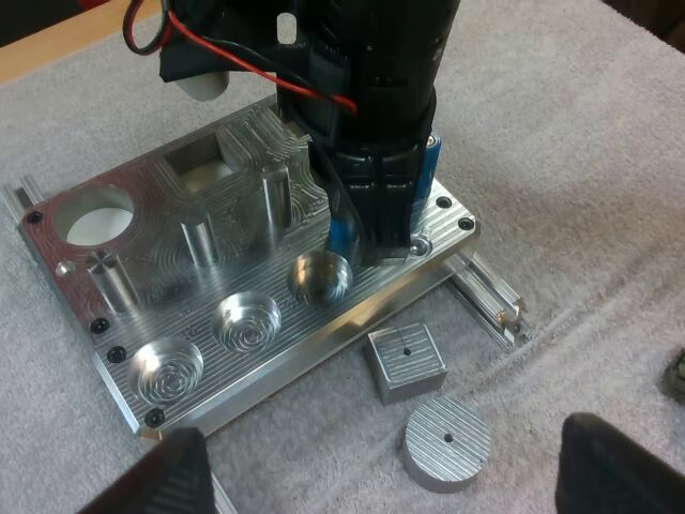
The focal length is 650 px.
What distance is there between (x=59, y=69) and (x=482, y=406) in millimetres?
461

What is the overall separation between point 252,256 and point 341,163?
11.6cm

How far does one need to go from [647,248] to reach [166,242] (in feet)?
1.132

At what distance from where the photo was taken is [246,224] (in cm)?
42.0

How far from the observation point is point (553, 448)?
0.407m

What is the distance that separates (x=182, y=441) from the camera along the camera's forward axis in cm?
9.2

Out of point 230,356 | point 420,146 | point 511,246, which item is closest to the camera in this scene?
point 420,146

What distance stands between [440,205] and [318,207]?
8.1cm

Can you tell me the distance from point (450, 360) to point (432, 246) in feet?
0.262

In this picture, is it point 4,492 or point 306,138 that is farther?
point 306,138

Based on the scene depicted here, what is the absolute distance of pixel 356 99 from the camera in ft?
0.940

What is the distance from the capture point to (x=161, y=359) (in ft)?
1.210

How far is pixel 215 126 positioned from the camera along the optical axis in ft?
1.527

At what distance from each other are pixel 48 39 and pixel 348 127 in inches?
17.22

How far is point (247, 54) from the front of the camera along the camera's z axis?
0.280m

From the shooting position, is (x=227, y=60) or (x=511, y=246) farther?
(x=511, y=246)

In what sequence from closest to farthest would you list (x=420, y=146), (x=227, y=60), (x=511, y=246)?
(x=227, y=60) < (x=420, y=146) < (x=511, y=246)

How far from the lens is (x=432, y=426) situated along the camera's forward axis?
38.2 centimetres

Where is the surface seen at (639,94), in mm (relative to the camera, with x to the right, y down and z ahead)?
(250, -154, 580)

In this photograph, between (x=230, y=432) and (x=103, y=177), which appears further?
(x=103, y=177)

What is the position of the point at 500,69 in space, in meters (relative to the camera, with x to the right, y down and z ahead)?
(0.131, -0.181, 0.593)

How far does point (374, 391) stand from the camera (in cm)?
42.3

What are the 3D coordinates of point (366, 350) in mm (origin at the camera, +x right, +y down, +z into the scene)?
(7, 53, 426)
